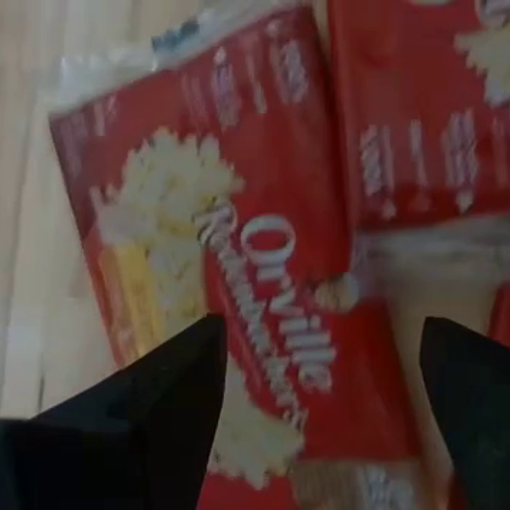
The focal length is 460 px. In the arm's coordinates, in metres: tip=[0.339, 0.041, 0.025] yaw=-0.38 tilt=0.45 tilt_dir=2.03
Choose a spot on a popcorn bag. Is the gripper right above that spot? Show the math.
Popcorn bag: pixel (196, 150)
Where the gripper would land: (351, 323)
Gap right in the image ≈ -0.046 m
Gap up in the image ≈ 0.051 m
Image right, in the arm's axes = (cos(yaw), sin(yaw)) = (cos(-0.38), sin(-0.38)) = (0.929, -0.371)
Image up, in the arm's axes = (-sin(yaw), cos(yaw)) = (0.371, 0.929)
Move = gap right * image right + gap up * image up = -0.046 * (0.929, -0.371) + 0.051 * (0.371, 0.929) = (-0.024, 0.064) m
New position = tip + move = (0.339, 0.041) + (-0.024, 0.064) = (0.315, 0.105) m
Length of the move = sqrt((-0.024)^2 + 0.064^2) = 0.068 m
Lined up (within 0.02 m)? 0.068 >= 0.02, so no
